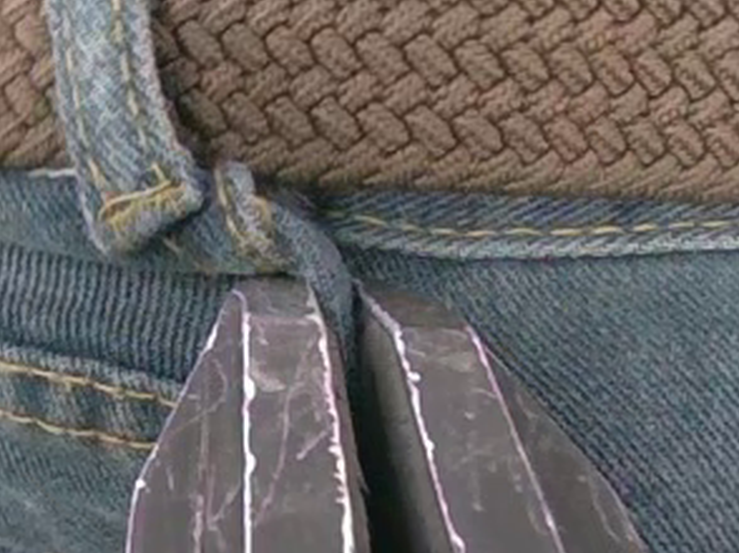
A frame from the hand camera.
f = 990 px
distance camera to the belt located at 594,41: 10.2cm
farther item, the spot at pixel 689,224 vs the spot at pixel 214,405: The spot at pixel 689,224
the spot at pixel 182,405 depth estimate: 7.3cm
